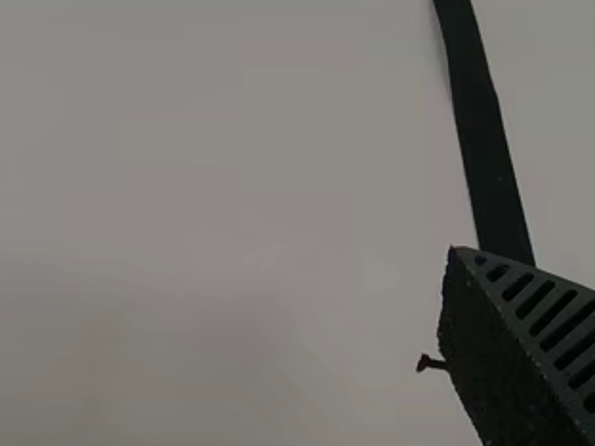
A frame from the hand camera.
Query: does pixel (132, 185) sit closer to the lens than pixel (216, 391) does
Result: no
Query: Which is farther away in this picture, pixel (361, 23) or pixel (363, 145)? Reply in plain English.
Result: Of the pair pixel (361, 23) and pixel (363, 145), the one farther out is pixel (361, 23).
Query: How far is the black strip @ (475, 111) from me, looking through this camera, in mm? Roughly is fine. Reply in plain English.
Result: The black strip @ (475, 111) has a depth from the camera of 416 millimeters.
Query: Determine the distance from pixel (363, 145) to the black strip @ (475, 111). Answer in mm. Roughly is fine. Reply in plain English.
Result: Taking depth into account, pixel (363, 145) and the black strip @ (475, 111) are 68 millimeters apart.
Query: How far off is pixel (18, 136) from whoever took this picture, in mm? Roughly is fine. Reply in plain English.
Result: Looking through the camera, pixel (18, 136) is about 385 millimeters away.
